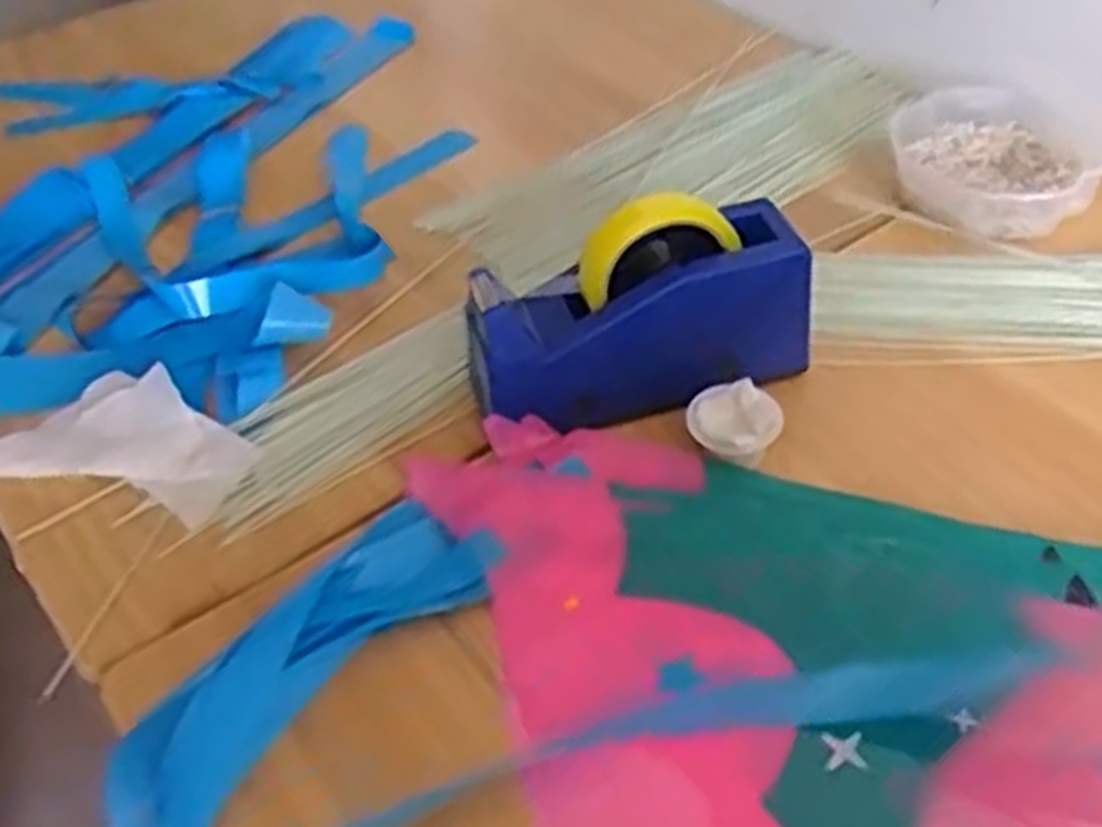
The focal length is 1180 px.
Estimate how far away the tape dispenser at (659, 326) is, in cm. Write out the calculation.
Opposite edges: (468, 352), (813, 262)
Actual size: about 21.1 cm
Size in the image = sqrt((813 - 468)^2 + (352 - 262)^2) = 357 px
Depth = focal length * actual size / size in the image = 1180 * 21.1 / 357 = 69.7 cm
